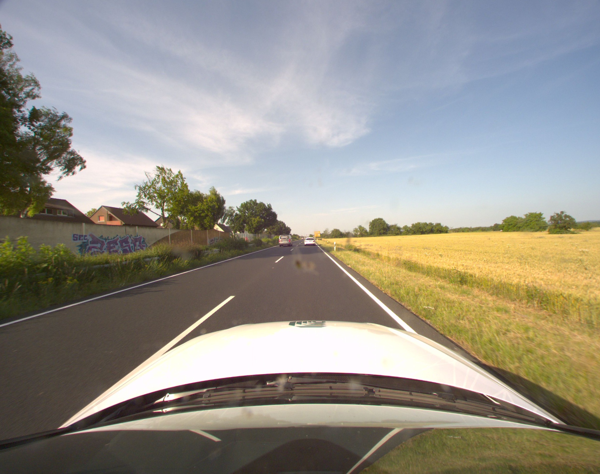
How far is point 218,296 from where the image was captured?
5925 millimetres

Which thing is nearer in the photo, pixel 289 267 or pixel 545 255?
pixel 289 267

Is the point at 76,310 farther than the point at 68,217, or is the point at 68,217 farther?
the point at 68,217

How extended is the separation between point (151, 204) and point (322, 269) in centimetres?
4305

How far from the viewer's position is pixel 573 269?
9.69m

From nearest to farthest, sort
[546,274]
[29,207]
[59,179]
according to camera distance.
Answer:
[546,274], [59,179], [29,207]

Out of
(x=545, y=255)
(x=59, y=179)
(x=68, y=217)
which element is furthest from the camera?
(x=68, y=217)

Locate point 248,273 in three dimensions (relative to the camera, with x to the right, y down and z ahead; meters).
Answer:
(-2.44, 1.63, 9.84)

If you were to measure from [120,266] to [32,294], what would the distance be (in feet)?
9.47

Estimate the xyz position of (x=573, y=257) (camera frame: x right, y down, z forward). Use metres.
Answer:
(15.57, 1.26, 12.97)

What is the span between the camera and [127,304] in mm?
5387

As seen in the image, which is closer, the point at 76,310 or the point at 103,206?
the point at 76,310

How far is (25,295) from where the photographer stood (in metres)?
5.43

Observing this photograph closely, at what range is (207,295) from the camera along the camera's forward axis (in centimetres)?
611

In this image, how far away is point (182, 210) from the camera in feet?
132

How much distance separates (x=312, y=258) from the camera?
16311 mm

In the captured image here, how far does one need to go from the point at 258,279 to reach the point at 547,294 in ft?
28.5

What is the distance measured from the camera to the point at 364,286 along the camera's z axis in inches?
270

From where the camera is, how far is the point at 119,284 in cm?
757

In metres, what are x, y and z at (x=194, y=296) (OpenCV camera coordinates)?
(-2.92, 1.59, 5.98)

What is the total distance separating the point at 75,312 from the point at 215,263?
359 inches

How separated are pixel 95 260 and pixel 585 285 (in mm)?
15750

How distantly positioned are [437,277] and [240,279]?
9435mm
